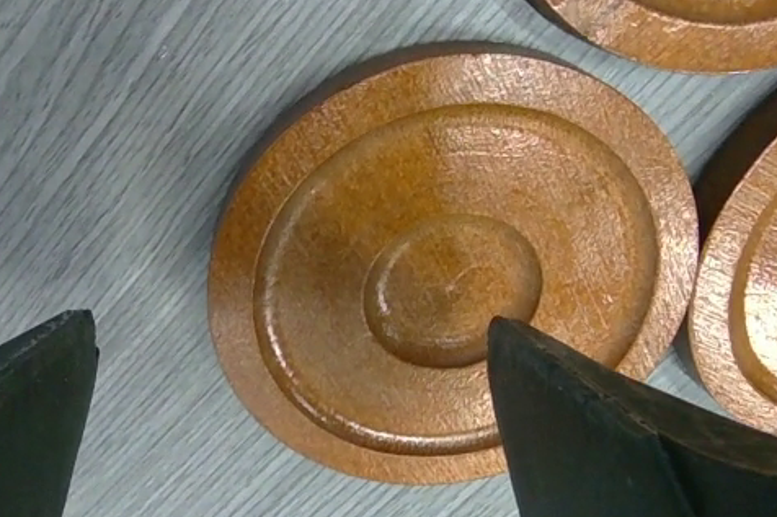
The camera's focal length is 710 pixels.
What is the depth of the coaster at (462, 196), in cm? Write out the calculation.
Real size ≈ 10.9 cm
Opposite edges: (237, 393), (651, 121)
Size in pixels = √((651 - 237)² + (393 - 121)²) = 495 px
Distance from the camera = focal length × real size / size in pixels = 710 × 10.9 / 495 = 15.6 cm
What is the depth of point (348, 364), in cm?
16.7
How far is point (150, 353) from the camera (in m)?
0.17
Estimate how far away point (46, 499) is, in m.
0.12
